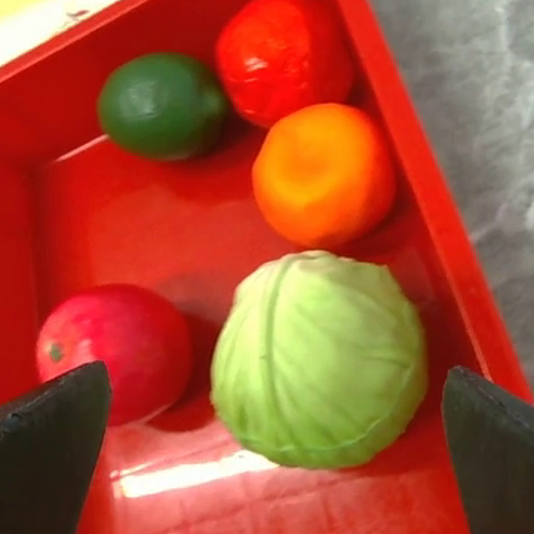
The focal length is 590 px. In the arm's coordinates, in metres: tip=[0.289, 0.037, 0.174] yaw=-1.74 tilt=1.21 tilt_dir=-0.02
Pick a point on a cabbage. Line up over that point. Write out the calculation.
Cabbage: pixel (318, 368)
Spot straight below the gripper: (369, 422)
Offset right in the image: about -0.016 m
Offset up in the image: about 0.020 m
Image right, in the arm's axes = (cos(yaw), sin(yaw)) = (cos(-1.74), sin(-1.74)) = (-0.168, -0.986)
Image up, in the arm's axes = (-sin(yaw), cos(yaw)) = (0.986, -0.168)
Move = offset right * image right + offset up * image up = -0.016 * (-0.168, -0.986) + 0.020 * (0.986, -0.168) = (0.022, 0.012) m
Target = tip + move = (0.289, 0.037) + (0.022, 0.012) = (0.311, 0.049) m
Length of the move = sqrt(0.022^2 + 0.012^2) = 0.025 m
Lined up already (within 0.02 m)? 0.025 >= 0.02, so no
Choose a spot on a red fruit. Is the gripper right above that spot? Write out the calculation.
Red fruit: pixel (123, 325)
Spot straight below the gripper: (369, 422)
Offset right in the image: about -0.121 m
Offset up in the image: about 0.051 m
Image right, in the arm's axes = (cos(yaw), sin(yaw)) = (cos(-1.74), sin(-1.74)) = (-0.168, -0.986)
Image up, in the arm's axes = (-sin(yaw), cos(yaw)) = (0.986, -0.168)
Move = offset right * image right + offset up * image up = -0.121 * (-0.168, -0.986) + 0.051 * (0.986, -0.168) = (0.071, 0.111) m
Target = tip + move = (0.289, 0.037) + (0.071, 0.111) = (0.360, 0.148) m
Length of the move = sqrt(0.071^2 + 0.111^2) = 0.132 m
Lined up (within 0.02 m)? 0.132 >= 0.02, so no
